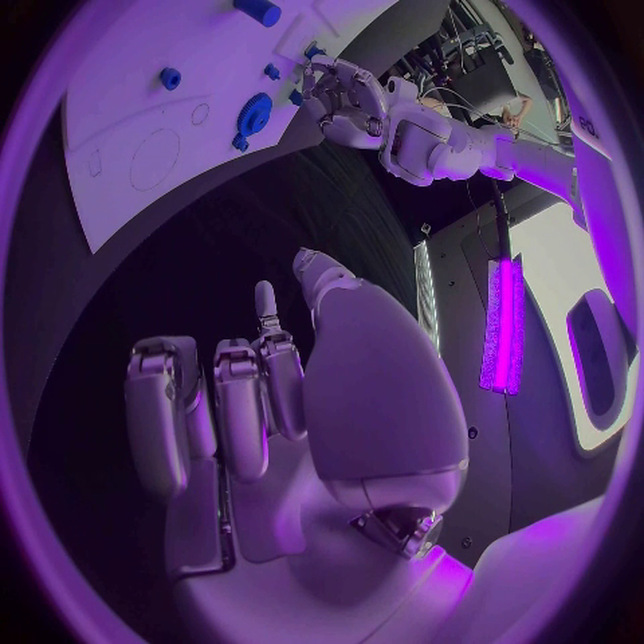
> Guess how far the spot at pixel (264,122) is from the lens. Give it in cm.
22.1 cm or so.
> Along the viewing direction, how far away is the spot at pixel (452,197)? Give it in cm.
Estimated at 194.6 cm.
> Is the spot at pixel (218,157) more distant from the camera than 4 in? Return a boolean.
True
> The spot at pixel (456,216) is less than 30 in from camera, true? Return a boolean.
False
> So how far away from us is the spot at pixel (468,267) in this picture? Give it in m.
It's 1.658 m away.
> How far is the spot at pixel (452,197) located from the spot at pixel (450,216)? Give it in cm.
They're about 24.1 cm apart.
